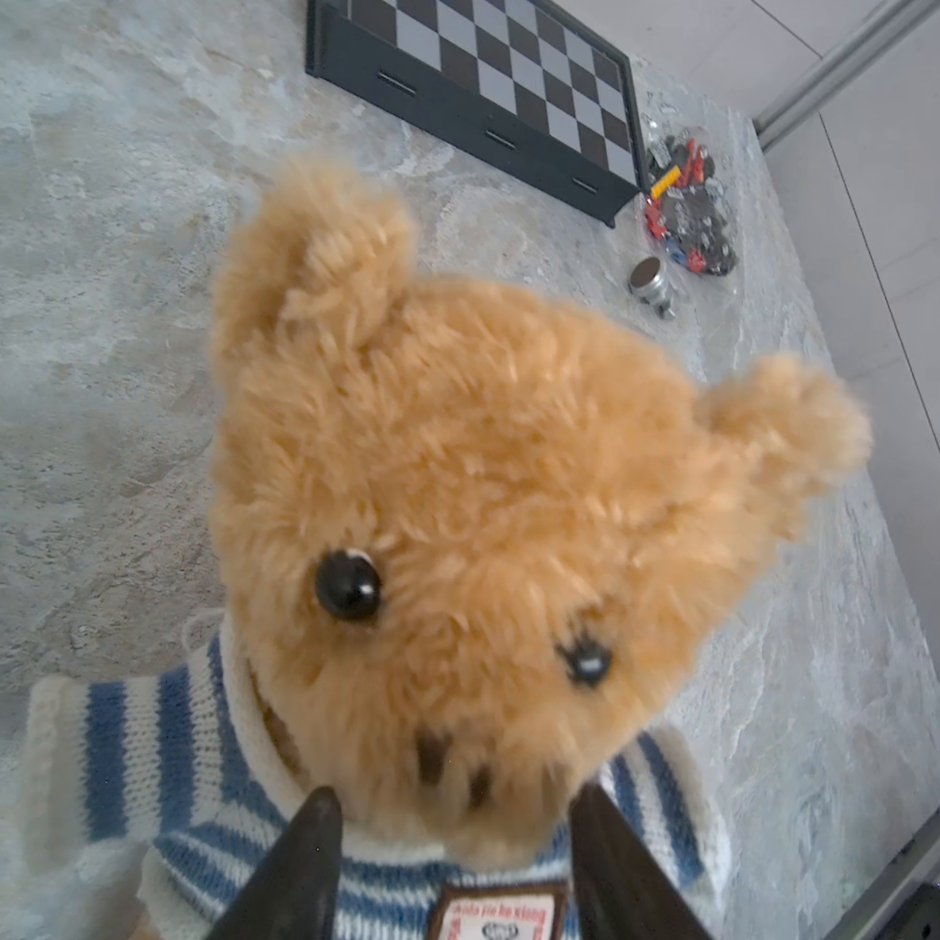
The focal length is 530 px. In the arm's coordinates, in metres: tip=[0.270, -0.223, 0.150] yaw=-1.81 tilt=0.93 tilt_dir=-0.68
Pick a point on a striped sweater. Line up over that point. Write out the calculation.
Striped sweater: at (149, 760)
Spot straight below the gripper: (449, 816)
Error right in the image ~ -0.045 m
Error up in the image ~ 0.008 m
Image right, in the arm's axes = (cos(yaw), sin(yaw)) = (cos(-1.81), sin(-1.81)) = (-0.237, -0.972)
Image up, in the arm's axes = (-sin(yaw), cos(yaw)) = (0.972, -0.237)
Move = error right * image right + error up * image up = -0.045 * (-0.237, -0.972) + 0.008 * (0.972, -0.237) = (0.018, 0.042) m
Target = tip + move = (0.270, -0.223) + (0.018, 0.042) = (0.288, -0.181) m
Distance to move = sqrt(0.018**2 + 0.042**2) = 0.046 m
Lined up already (within 0.02 m)? 0.046 >= 0.02, so no
